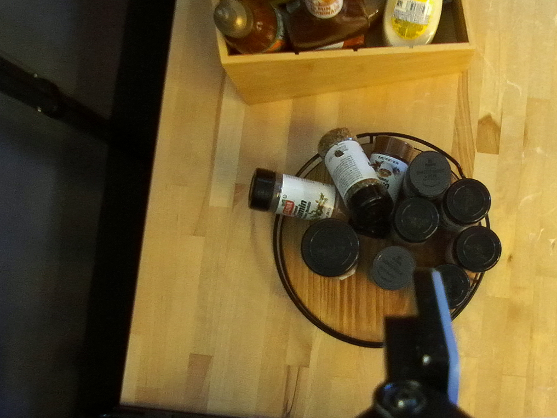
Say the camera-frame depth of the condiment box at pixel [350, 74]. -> 0.653 m.
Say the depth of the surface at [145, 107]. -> 0.990 m.
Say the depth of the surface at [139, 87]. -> 0.988 m.
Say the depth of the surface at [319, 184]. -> 0.620 m.
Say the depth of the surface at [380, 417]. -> 0.099 m.
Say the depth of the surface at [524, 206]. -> 0.650 m.
